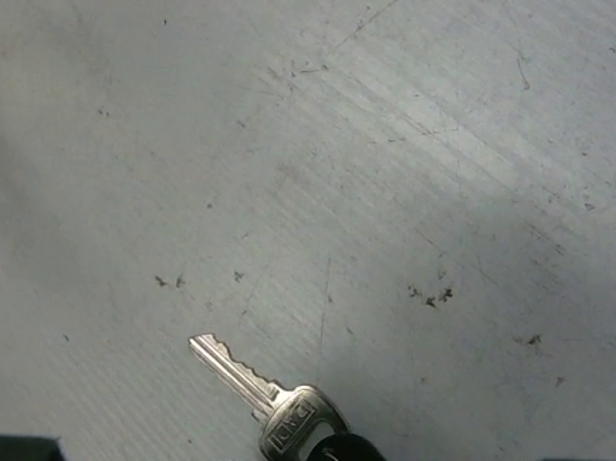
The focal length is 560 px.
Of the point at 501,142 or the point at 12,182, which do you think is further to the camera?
the point at 12,182

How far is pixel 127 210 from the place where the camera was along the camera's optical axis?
0.562 ft

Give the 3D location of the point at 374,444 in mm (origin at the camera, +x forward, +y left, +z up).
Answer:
(152, -17, -56)

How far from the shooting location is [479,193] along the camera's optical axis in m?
0.14

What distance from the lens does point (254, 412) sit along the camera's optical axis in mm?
161

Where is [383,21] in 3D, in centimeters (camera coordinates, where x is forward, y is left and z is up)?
(14.7, -2.0, 5.6)

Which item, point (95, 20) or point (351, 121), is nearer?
point (351, 121)

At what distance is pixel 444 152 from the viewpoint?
14.4 cm

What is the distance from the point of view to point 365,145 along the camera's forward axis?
0.15 metres

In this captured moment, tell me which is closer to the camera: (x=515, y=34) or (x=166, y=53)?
(x=515, y=34)

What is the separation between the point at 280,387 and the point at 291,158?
2.53 inches

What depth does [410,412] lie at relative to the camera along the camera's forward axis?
14.9 cm

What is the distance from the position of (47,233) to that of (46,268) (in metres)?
0.01

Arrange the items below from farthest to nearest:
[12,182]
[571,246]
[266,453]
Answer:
[12,182], [266,453], [571,246]

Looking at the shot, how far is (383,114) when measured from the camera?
148 mm

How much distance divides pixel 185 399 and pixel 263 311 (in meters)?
0.04

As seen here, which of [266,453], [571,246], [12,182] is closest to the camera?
[571,246]

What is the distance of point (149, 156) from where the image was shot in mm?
168

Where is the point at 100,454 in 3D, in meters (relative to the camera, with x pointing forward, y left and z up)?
(0.177, 0.065, -0.070)

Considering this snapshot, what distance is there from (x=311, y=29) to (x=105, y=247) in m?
0.09

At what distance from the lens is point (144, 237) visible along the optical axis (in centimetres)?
17.0

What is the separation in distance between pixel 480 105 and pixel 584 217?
3.7cm

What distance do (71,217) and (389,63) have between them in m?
0.11
